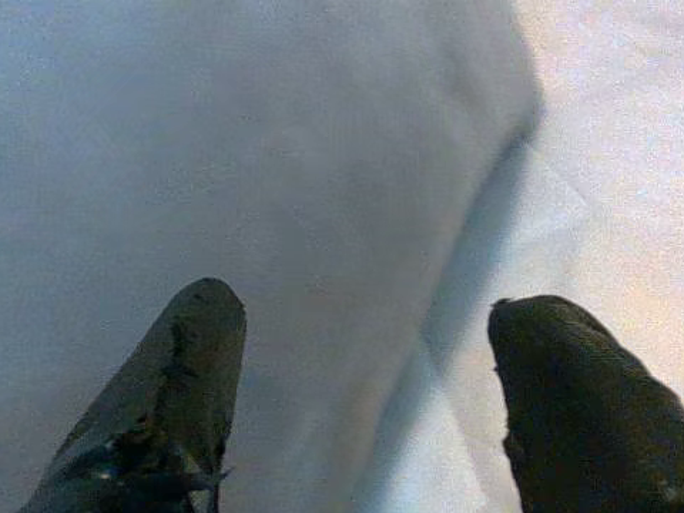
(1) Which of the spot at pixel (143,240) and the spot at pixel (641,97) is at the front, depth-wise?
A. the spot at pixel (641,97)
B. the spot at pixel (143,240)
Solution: B
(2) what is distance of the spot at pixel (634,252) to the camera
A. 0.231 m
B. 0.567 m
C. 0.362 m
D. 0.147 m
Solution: A
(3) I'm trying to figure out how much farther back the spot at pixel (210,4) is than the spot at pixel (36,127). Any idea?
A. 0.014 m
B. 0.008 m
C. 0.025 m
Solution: C
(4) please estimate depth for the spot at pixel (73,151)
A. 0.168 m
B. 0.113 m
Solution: B
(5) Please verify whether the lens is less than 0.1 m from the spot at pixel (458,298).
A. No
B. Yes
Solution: A
